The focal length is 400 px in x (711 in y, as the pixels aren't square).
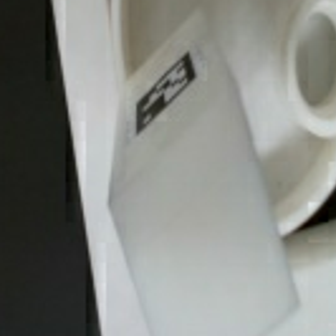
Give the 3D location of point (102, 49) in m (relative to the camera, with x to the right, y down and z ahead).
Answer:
(-0.025, -0.026, 0.154)

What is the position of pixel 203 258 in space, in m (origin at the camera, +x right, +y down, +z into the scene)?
(0.009, 0.012, 0.095)

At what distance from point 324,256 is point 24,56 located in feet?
0.459

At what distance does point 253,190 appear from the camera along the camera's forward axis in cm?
9.4

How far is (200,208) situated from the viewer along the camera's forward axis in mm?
95

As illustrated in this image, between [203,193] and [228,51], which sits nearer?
[203,193]

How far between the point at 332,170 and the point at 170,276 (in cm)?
9.0

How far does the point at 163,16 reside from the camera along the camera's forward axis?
17.7 cm

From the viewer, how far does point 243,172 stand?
9.4 cm

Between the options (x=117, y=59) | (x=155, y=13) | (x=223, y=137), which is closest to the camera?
(x=223, y=137)

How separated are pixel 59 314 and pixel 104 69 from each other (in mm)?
80

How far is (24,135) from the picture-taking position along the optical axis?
0.621 feet

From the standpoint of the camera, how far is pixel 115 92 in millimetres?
156

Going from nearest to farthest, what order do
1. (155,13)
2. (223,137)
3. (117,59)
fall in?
(223,137) < (117,59) < (155,13)

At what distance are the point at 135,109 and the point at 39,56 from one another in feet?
0.233

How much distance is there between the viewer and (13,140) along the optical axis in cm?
19.0

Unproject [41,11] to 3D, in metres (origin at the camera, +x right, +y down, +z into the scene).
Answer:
(-0.057, -0.040, 0.183)

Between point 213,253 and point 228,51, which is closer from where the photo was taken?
point 213,253

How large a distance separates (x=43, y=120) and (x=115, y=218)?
0.337 ft

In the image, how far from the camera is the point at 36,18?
0.184 meters

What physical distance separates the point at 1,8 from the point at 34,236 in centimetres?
6.1

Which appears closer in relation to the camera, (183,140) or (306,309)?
(183,140)

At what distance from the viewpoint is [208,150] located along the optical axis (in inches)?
3.72
